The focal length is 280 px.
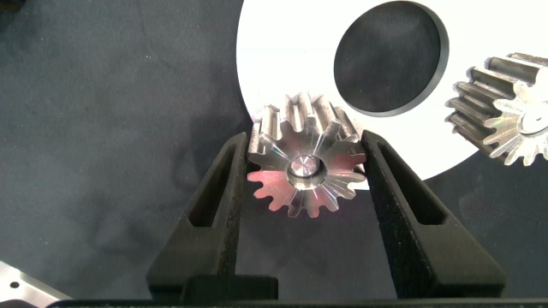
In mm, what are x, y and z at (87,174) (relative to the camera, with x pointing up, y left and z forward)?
(-12, 113, 164)

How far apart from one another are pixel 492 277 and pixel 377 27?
10.2 cm

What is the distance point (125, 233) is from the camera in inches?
7.36

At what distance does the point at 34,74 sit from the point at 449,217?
187 millimetres

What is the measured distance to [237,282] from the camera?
61 mm

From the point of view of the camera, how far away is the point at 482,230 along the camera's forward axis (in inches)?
6.99

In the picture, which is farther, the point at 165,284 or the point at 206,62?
the point at 206,62

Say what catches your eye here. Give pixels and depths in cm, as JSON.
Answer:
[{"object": "white plate", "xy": [282, 51], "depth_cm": 12.2}, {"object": "larger gear", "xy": [305, 158], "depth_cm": 11.6}]

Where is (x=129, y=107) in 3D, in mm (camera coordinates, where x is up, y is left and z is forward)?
(25, 77, 144)

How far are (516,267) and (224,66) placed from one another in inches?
9.25

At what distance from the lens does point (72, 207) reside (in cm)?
17.7

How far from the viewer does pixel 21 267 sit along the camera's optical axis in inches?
8.05

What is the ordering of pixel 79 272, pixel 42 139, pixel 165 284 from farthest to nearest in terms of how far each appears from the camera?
1. pixel 79 272
2. pixel 42 139
3. pixel 165 284

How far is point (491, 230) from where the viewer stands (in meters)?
0.177

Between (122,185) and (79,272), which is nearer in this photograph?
(122,185)

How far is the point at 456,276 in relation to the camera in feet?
0.204

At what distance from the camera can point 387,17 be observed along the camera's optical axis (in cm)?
11.9

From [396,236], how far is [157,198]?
0.465 ft
